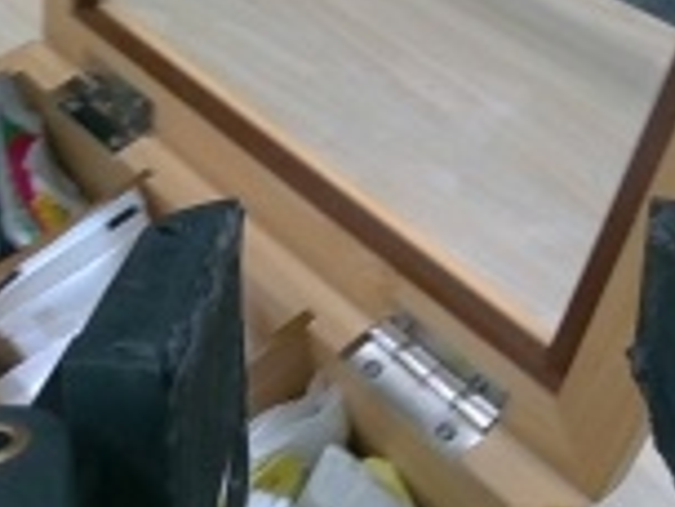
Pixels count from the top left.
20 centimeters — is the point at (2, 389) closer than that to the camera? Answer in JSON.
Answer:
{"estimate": false}
